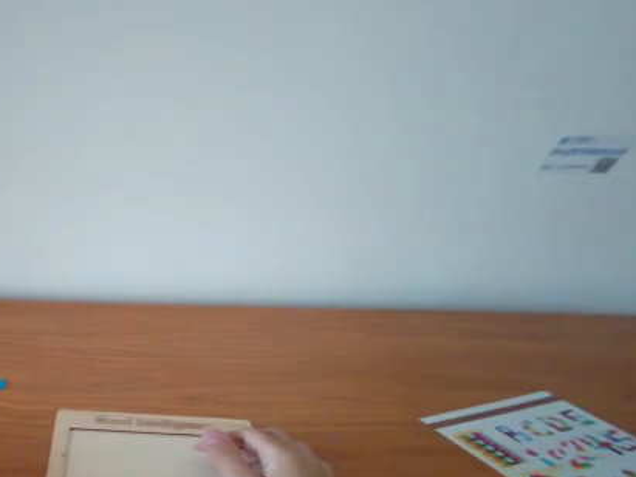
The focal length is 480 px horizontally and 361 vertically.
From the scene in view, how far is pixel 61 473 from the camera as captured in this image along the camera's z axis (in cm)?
29.5

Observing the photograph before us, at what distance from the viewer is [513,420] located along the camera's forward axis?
57.1 cm

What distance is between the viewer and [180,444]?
1.201ft

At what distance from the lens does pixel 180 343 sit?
0.549 meters

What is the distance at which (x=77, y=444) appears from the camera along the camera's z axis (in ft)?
1.089

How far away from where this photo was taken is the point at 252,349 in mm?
575

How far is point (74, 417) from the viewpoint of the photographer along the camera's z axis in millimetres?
365
